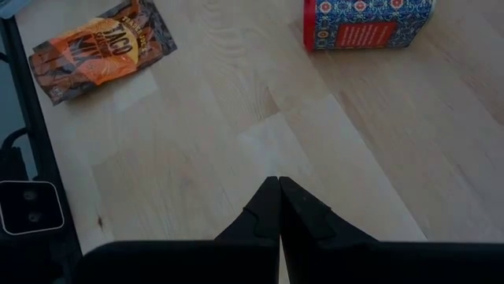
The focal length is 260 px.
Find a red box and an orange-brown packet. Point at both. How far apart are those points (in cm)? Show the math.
Red box: at (366, 19), depth ≈ 17.2 cm
Orange-brown packet: at (98, 47), depth ≈ 24.1 cm
Offset across the image ≈ 22.3 cm
Depth offset = 24.1 - 17.2 = 6.9 cm
Straight-line distance = √(offset across the image² + depth offset²) = √(22.3² + 6.9²) = 23.3 cm
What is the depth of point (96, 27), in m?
0.250
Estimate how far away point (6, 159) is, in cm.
21.3
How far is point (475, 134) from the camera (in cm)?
18.4
